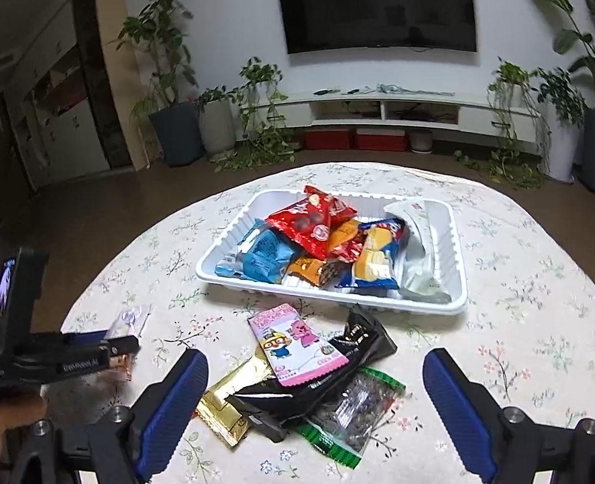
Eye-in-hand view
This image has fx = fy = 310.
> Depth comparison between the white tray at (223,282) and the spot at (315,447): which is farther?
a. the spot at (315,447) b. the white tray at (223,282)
b.
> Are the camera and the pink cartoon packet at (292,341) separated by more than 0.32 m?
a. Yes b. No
b.
